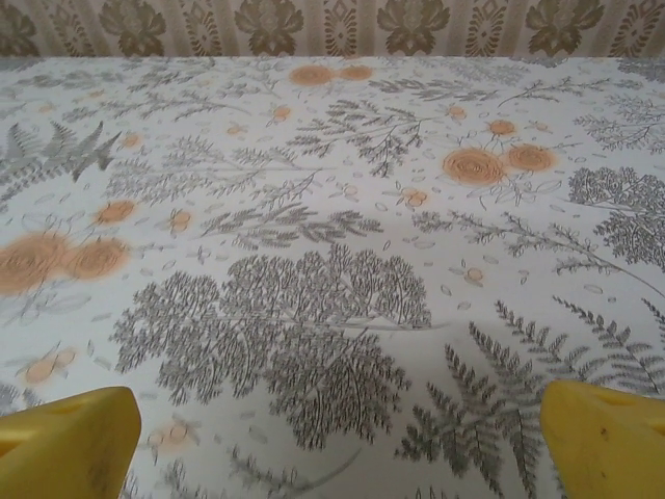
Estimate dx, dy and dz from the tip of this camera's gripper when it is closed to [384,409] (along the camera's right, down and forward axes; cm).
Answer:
(1.9, 3.1, 7.6)

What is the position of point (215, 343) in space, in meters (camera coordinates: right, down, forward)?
(-0.057, 0.045, 0.192)

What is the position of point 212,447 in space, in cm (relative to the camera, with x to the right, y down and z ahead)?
(-4.9, 7.9, 16.1)

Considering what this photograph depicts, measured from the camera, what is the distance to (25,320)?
0.204 metres

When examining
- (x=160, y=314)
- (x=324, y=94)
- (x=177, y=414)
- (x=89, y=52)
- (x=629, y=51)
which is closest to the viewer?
(x=177, y=414)

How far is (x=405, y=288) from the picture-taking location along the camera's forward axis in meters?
0.209

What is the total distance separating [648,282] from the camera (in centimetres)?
20.6

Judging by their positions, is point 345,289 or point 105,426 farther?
point 345,289

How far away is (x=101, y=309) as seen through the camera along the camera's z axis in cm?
20.7

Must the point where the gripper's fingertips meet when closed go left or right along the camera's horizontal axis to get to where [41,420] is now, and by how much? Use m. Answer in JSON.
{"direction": "left", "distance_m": 0.056}

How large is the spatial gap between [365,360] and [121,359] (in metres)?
0.114

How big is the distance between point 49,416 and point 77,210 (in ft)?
0.725

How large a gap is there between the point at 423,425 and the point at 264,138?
0.744 feet

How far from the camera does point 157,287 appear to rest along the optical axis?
0.215m

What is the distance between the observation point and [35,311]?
0.208 m

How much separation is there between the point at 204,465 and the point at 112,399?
0.089 meters

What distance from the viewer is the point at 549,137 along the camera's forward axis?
11.49 inches

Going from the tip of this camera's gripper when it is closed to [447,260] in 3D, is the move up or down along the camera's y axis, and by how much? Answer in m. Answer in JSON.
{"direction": "up", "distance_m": 0.030}

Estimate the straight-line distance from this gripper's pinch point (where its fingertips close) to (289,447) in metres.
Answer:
0.082

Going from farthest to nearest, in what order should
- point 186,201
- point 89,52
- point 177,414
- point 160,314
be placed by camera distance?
point 89,52, point 186,201, point 160,314, point 177,414

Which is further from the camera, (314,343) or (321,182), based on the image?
(321,182)

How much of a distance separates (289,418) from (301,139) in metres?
0.202

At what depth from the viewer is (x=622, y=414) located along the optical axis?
0.238 feet

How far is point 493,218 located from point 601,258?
0.060 m

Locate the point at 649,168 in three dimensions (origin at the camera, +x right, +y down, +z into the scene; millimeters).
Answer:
(208, -53, 265)

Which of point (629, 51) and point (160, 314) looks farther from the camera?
point (629, 51)

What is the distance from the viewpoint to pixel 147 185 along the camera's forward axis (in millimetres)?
272
